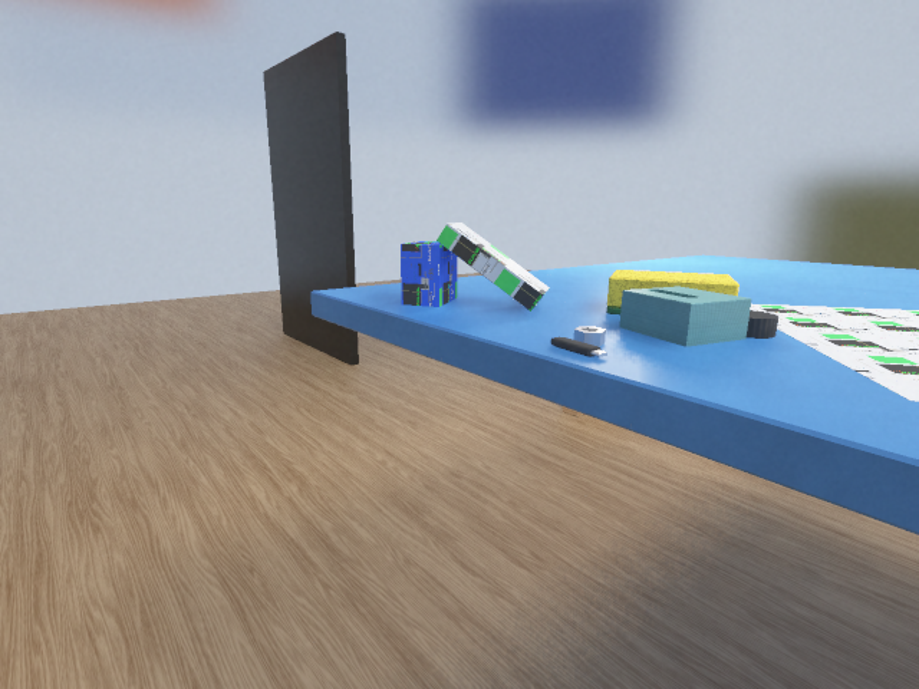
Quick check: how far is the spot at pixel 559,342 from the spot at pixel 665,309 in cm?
9 cm.
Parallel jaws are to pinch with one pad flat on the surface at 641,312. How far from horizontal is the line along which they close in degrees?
0°.
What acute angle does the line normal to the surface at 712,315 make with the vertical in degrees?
90°.
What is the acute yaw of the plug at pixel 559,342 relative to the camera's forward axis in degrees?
34°.
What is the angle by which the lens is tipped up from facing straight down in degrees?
76°.
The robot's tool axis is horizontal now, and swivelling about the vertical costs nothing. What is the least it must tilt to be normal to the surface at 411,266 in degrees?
0°.
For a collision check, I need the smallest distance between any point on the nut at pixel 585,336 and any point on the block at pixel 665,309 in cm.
5 cm.
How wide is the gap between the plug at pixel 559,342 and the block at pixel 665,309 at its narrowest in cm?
7 cm.
